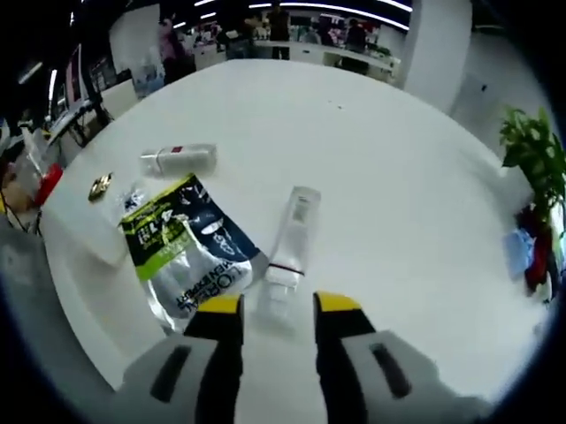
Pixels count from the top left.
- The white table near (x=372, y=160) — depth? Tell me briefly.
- 25 centimeters from the camera.
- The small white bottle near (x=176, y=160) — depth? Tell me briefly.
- 20 centimeters from the camera.
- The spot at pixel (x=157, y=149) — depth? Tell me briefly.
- 21 centimeters from the camera.
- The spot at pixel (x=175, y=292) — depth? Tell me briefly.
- 13 centimeters from the camera.
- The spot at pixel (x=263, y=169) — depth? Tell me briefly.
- 22 centimeters from the camera.
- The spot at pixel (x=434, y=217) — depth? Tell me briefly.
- 19 centimeters from the camera.
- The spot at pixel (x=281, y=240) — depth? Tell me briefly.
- The depth is 14 centimeters.
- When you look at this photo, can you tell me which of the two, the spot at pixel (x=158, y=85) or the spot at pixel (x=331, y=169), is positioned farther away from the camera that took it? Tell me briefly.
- Farther: the spot at pixel (x=158, y=85)
